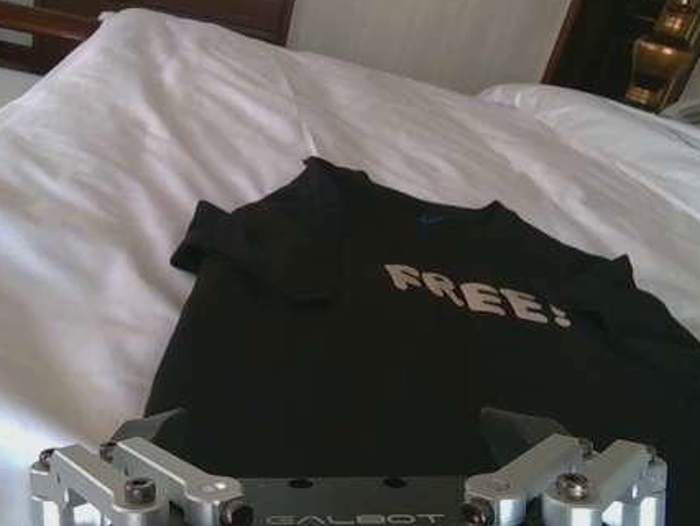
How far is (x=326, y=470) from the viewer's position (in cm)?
33.0

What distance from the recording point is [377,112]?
1163 mm

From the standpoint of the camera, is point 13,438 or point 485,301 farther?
point 485,301

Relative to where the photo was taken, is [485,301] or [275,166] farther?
[275,166]

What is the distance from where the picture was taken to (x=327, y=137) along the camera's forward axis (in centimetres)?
91.9

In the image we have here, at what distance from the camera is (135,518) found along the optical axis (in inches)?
4.74

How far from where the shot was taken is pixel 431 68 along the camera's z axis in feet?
12.352

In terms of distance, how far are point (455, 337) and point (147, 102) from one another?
1.834ft

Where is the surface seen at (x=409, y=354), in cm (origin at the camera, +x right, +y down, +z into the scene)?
(4.2, 6.5, 46.7)

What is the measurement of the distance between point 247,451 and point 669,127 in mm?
1445

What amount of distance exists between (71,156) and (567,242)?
583mm

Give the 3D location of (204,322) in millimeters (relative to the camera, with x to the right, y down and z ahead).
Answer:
(-90, 37, 396)

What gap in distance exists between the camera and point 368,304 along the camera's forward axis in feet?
1.684

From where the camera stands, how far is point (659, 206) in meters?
1.099

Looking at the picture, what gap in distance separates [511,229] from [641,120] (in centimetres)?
86.1

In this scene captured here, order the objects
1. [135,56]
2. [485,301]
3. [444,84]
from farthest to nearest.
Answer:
[444,84]
[135,56]
[485,301]

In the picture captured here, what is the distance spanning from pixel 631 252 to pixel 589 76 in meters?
3.240

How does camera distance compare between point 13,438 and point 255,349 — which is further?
point 255,349

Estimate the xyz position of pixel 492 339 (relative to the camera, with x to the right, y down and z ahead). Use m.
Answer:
(0.113, 0.061, 0.527)

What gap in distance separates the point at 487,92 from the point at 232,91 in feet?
3.584

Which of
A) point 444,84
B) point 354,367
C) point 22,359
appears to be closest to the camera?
point 22,359

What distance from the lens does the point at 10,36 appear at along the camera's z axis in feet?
10.485

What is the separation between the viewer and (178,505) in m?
0.132
